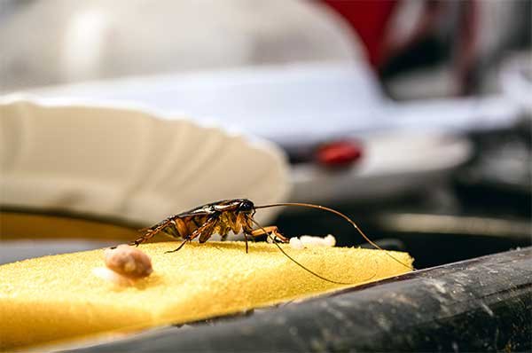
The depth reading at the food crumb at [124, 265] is 33 centimeters.
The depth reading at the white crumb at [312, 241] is 38 centimeters.
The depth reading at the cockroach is 38 centimeters.
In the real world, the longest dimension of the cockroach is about 8 centimeters.
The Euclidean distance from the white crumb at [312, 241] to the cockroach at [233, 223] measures 2 centimeters.
